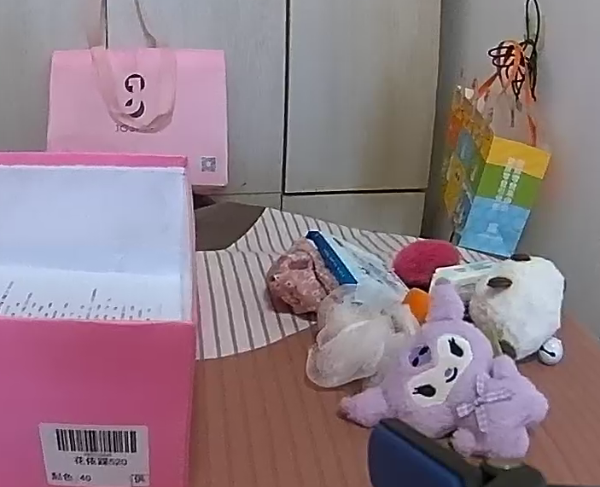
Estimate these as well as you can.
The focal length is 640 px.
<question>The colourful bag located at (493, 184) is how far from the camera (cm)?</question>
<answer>98</answer>
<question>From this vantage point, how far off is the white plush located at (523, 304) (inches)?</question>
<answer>18</answer>
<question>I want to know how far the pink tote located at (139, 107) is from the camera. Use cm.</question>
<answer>108</answer>
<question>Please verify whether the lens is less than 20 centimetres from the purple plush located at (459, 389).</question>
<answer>Nope.</answer>
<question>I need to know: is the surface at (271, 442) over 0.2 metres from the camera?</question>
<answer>Yep.</answer>
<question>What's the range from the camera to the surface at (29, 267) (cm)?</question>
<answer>52</answer>
